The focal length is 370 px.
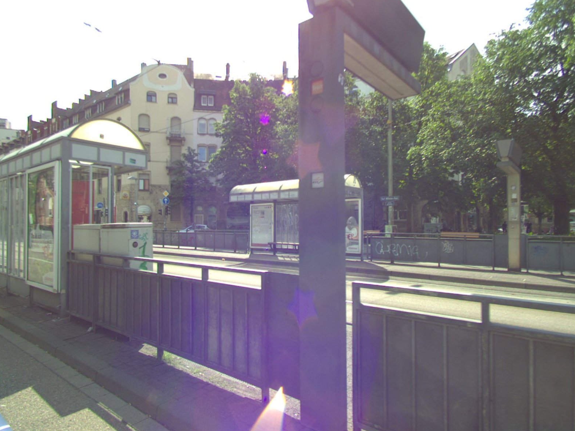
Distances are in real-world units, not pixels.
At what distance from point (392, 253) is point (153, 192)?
36.0 metres

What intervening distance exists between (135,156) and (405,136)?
22888mm

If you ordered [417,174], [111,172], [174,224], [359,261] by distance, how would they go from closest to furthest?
[111,172], [359,261], [417,174], [174,224]

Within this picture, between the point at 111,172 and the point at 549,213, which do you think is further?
the point at 549,213

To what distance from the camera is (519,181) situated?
18.3 meters

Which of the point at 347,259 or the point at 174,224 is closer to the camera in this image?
the point at 347,259

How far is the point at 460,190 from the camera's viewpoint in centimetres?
2502

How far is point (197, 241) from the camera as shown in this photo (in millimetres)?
18068

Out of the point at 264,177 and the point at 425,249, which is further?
the point at 264,177

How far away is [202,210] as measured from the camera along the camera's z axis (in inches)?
1736

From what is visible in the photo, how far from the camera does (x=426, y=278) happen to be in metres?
9.64

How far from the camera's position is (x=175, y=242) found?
1926cm

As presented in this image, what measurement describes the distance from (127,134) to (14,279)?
132 inches

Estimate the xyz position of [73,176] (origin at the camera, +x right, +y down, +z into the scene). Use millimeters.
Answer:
(-3186, -564, 5211)

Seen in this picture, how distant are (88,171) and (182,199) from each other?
33.8 metres

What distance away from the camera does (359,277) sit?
10233 millimetres

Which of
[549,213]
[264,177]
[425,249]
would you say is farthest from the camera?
[549,213]

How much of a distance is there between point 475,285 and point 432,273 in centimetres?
111

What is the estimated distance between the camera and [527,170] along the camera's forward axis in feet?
61.2

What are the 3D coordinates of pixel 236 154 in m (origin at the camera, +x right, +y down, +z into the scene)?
(-4.03, -4.63, 28.26)

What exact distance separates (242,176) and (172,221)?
18556mm

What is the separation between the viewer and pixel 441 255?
36.9 feet

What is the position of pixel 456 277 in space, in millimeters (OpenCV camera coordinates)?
(4098, 1477, 9240)
